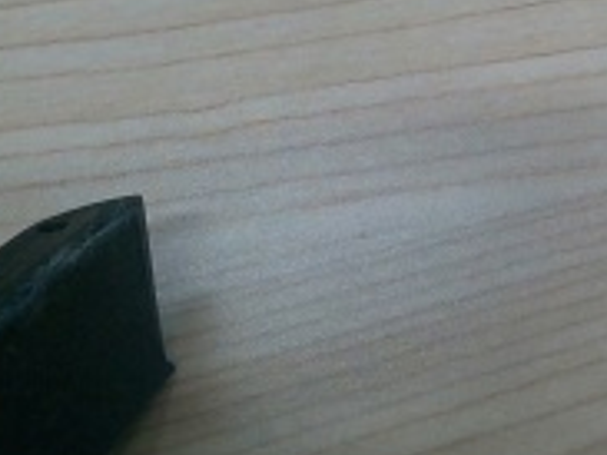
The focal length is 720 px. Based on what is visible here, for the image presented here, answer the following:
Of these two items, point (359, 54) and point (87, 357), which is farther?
point (359, 54)

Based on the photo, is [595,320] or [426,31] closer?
[595,320]

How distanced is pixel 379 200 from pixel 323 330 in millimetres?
21

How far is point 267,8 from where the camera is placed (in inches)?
4.97

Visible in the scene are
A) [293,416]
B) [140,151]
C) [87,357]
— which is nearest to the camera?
[87,357]

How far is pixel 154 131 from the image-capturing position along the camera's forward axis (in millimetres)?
120

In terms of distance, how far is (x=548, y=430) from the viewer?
0.092 metres

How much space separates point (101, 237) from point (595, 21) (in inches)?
3.37

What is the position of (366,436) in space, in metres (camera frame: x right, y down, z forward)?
(0.009, 0.028, 0.096)

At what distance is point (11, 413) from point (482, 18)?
0.296ft

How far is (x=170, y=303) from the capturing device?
0.355 feet

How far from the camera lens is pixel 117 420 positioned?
0.275 ft

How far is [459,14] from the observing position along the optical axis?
119 mm

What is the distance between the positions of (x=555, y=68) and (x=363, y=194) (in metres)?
0.038

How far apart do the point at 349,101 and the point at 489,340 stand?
0.044m

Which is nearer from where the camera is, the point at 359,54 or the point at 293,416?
the point at 293,416

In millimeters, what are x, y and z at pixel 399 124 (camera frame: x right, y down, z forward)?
(15, -16, 113)

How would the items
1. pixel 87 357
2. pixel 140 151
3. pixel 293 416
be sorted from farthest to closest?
pixel 140 151 > pixel 293 416 > pixel 87 357

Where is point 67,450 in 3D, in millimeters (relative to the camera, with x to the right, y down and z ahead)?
(-22, 22, 77)

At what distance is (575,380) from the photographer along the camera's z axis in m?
0.093

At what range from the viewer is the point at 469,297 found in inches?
3.95

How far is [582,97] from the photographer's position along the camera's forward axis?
0.109 m
